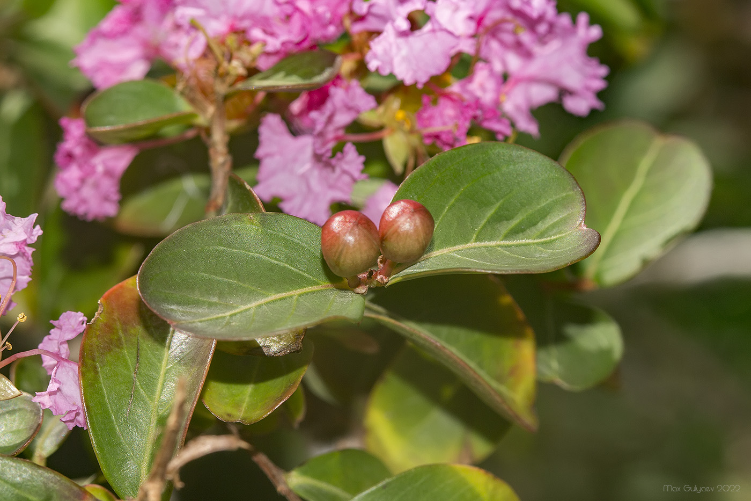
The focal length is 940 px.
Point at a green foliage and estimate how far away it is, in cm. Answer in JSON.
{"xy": [244, 277], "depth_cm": 12.7}
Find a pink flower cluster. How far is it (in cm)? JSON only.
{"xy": [313, 152], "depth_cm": 15.9}
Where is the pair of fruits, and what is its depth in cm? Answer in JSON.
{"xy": [372, 242], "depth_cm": 12.7}
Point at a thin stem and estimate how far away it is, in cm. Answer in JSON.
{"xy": [218, 153], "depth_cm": 16.1}
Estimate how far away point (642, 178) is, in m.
0.189
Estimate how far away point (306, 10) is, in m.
0.153
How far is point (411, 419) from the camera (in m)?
0.187
